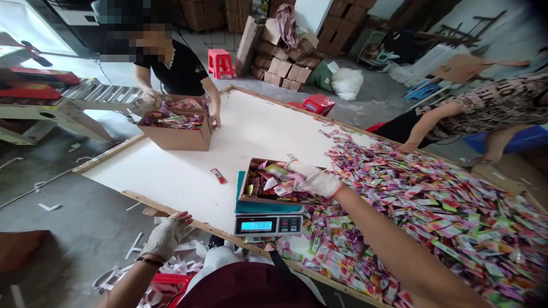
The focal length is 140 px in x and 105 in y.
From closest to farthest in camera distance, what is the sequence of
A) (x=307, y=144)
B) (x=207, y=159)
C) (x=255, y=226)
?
(x=255, y=226), (x=207, y=159), (x=307, y=144)

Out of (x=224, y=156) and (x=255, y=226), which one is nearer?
(x=255, y=226)

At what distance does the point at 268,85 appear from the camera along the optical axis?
2417 millimetres

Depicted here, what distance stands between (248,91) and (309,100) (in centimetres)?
81.7

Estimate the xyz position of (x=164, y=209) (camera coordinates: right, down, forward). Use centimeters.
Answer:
(-44.3, 29.6, 53.2)

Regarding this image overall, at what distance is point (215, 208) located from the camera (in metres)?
0.600

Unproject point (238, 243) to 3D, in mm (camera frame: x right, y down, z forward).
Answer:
(-136, 448, 525)

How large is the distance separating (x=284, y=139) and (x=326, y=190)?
72.6cm

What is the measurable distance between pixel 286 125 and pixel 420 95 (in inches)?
164.54

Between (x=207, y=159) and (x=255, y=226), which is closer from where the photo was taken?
(x=255, y=226)

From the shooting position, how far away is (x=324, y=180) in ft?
1.023

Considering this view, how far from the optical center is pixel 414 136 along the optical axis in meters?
0.988

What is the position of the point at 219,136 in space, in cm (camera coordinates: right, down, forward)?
(-33.4, -14.2, 83.2)

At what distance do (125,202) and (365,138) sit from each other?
2071mm

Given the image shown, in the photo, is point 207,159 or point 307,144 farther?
point 307,144

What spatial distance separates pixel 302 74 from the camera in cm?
222.1

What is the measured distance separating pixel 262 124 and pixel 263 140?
0.191m

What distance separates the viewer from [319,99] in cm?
168.0

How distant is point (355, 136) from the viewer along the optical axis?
116.1 centimetres

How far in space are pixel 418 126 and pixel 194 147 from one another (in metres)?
1.350

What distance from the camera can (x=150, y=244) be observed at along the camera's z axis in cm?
28.6

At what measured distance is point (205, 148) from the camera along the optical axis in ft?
2.362

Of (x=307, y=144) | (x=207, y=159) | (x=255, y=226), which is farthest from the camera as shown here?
(x=307, y=144)
